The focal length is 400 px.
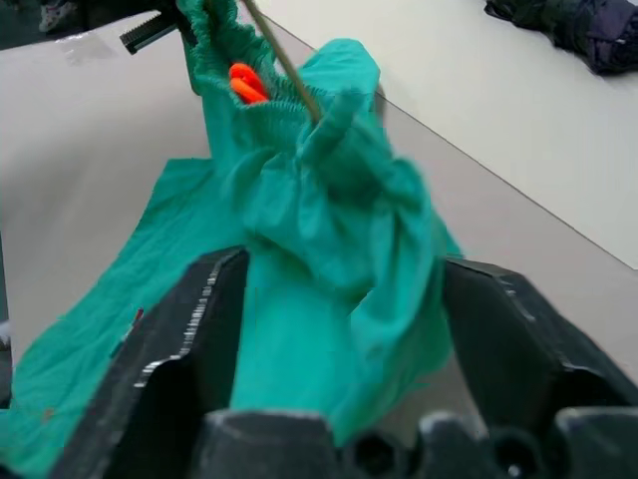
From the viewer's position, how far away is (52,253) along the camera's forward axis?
32.2 centimetres

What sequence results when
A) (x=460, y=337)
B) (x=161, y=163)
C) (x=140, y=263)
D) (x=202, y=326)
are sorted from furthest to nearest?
(x=161, y=163) → (x=140, y=263) → (x=460, y=337) → (x=202, y=326)

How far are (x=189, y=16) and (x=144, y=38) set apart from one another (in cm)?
5.3

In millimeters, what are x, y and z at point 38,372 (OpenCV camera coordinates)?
(-177, 85, 244)

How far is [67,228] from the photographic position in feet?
1.118

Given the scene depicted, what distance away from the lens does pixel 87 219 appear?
0.346m

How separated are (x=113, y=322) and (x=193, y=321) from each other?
237 millimetres

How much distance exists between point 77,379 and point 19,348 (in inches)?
2.57

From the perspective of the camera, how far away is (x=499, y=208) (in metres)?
0.311

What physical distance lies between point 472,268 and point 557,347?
0.083 ft

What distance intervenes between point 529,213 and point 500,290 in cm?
27.0

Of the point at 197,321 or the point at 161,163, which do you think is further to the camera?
the point at 161,163

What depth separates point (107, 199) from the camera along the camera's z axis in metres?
0.360

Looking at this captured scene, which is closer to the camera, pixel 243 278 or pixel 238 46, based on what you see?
pixel 243 278

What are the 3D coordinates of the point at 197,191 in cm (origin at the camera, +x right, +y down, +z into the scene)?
(-10.0, -3.9, 32.9)

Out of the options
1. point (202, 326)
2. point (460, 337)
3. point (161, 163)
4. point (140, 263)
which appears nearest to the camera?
point (202, 326)

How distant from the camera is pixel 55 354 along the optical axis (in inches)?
9.86

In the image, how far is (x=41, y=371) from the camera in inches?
9.62

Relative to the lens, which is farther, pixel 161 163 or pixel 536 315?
pixel 161 163

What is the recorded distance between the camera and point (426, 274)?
9.7cm

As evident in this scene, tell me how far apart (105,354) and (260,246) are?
118 millimetres

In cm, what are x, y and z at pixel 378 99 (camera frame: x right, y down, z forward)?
(6.6, -14.9, 42.1)

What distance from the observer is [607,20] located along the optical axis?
40.2cm
